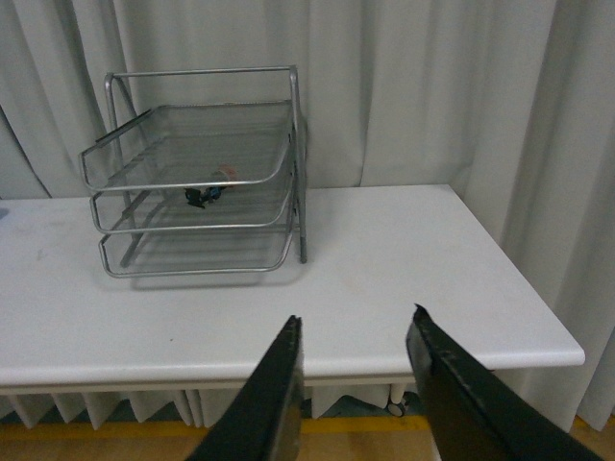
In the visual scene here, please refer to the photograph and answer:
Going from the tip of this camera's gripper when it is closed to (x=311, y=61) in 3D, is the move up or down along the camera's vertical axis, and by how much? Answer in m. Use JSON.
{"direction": "up", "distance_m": 0.317}

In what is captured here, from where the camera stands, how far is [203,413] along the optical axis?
1.063 metres

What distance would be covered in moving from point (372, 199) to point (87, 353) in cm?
54.0

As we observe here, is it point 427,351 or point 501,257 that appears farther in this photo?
point 501,257

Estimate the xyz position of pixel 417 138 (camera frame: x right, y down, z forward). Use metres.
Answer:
(0.210, -0.185, 0.732)

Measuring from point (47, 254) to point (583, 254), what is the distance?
1002 millimetres

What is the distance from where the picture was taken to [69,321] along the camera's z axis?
492mm

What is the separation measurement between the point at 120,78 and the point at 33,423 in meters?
1.057

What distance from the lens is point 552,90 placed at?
662 mm

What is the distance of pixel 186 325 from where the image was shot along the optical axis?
47.8cm

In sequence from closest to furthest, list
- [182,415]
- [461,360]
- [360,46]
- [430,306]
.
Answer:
[461,360] → [430,306] → [360,46] → [182,415]

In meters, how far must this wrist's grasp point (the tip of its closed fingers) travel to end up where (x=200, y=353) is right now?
0.378

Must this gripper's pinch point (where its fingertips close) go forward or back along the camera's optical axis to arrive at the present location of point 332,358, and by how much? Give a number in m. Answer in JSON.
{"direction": "forward", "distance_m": 0.324}

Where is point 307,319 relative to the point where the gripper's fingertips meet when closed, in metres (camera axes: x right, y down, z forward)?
(-0.008, 0.083, 0.380)

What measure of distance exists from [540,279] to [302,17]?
27.79 inches

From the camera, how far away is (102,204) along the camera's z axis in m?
0.541

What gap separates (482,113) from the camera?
69.7 centimetres

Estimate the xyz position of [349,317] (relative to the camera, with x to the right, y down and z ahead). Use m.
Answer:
(0.052, 0.103, 0.479)

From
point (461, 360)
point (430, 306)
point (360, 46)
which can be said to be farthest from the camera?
point (360, 46)

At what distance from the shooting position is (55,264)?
60.2 centimetres

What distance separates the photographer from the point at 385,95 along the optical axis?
26.72 inches

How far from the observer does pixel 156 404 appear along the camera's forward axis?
1.065 meters

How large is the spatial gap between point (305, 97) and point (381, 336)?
0.444 metres

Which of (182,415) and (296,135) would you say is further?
(182,415)

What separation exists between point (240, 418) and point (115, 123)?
0.625 meters

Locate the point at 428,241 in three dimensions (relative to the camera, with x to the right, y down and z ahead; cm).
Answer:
(19.6, 1.0, 62.3)

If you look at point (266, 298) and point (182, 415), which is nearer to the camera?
point (266, 298)
